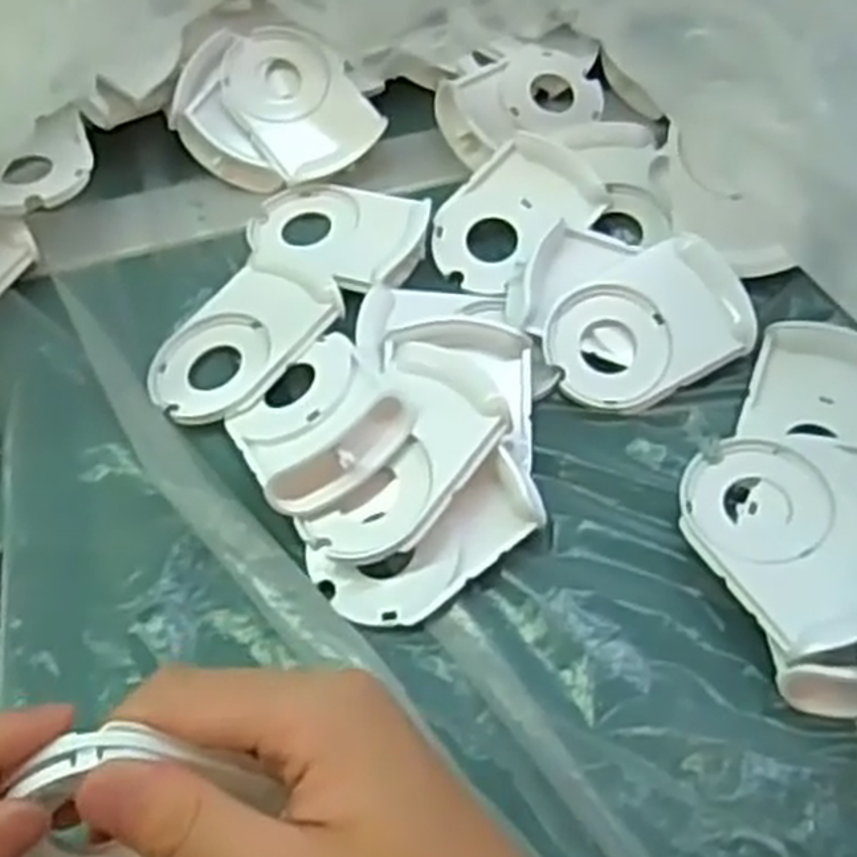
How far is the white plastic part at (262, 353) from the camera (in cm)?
43.4
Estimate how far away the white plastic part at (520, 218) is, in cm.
47.5
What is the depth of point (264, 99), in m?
0.508
